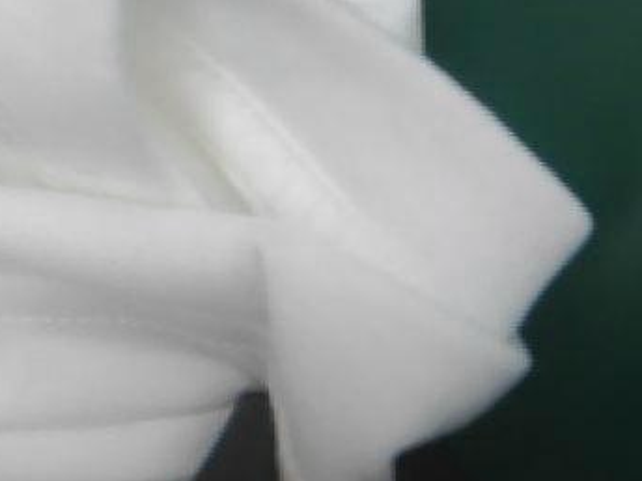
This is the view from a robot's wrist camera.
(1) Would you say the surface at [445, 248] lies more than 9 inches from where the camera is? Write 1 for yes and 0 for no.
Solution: 0
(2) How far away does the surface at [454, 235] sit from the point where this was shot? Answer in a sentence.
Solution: In this image, the depth of the surface at [454, 235] is roughly 4.4 inches.
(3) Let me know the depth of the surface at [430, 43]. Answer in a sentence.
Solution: The surface at [430, 43] has a depth from the camera of 4.8 inches.
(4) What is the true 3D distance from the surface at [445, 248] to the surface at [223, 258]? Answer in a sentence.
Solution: The 3D distance between the surface at [445, 248] and the surface at [223, 258] comes to 1.1 inches.
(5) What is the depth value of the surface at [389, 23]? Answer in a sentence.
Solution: From the lens, the surface at [389, 23] is about 4.6 inches away.
